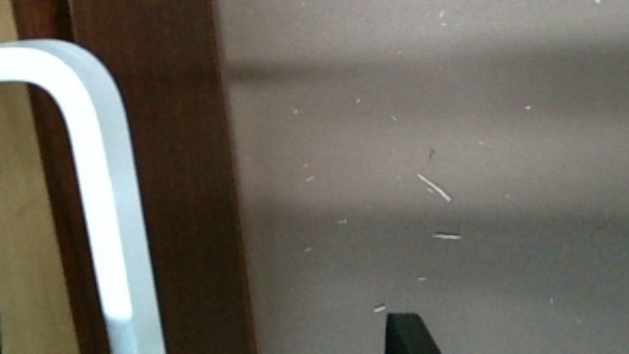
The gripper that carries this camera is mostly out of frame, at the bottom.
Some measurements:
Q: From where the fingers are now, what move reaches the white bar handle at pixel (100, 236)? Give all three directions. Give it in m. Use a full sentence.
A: Move 0.019 meters to the left, 0.032 meters up and 0.018 meters back.
